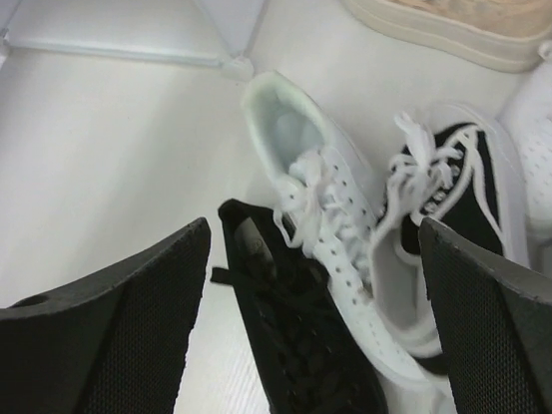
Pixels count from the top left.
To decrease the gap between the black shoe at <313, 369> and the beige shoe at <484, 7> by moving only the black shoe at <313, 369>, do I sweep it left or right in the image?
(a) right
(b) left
a
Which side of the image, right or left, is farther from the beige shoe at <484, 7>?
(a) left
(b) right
a
